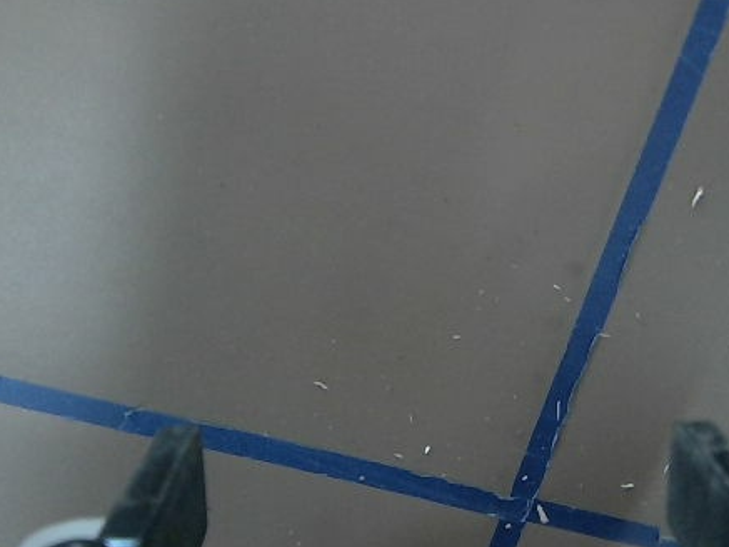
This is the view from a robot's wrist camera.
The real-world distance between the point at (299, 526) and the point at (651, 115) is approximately 18.4 centimeters.
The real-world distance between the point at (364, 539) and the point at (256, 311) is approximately 9.5 centimeters.
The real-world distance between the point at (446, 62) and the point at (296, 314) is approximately 9.4 centimeters.
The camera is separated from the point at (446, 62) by 23.3 centimeters.
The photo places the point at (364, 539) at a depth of 28.5 centimeters.
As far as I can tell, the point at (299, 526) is 28.3 centimeters from the camera.
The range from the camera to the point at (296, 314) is 25.8 centimeters.
